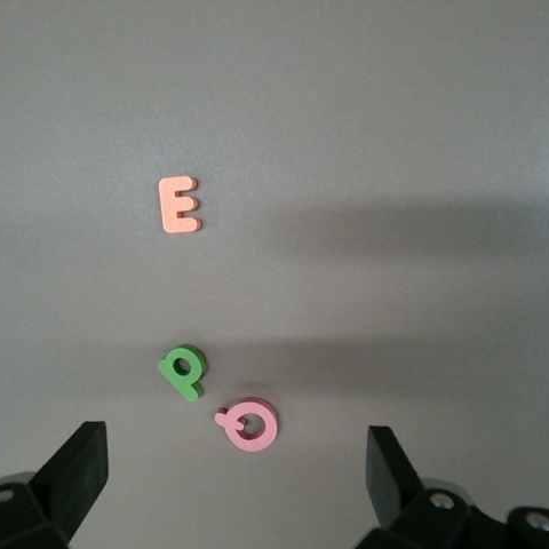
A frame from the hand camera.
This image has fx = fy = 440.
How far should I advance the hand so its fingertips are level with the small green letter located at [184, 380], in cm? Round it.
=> 11
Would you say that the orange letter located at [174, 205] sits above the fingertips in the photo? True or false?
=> true
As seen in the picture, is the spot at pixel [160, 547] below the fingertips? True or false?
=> true
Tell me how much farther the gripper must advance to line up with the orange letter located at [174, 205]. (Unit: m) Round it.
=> 0.10
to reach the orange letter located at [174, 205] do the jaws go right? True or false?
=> false
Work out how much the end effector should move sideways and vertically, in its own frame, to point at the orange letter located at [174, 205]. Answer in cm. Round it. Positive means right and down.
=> (-4, -10)
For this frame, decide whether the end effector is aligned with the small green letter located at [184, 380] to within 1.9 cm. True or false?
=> false
